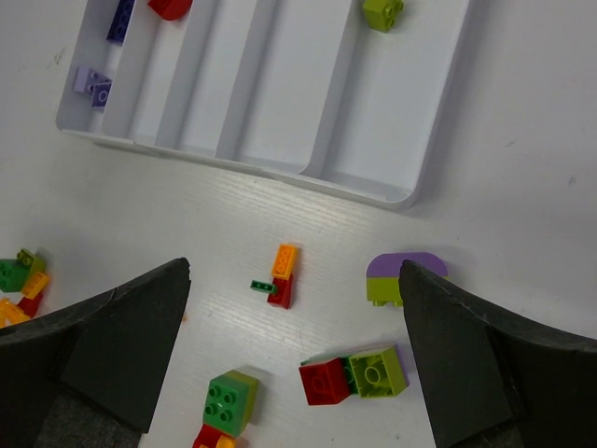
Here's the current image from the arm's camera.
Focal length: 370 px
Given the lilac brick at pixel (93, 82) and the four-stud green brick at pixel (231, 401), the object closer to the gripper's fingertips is the four-stud green brick.
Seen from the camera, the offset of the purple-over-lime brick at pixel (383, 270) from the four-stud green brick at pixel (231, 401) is 0.128 m right, 0.119 m up and 0.022 m back.
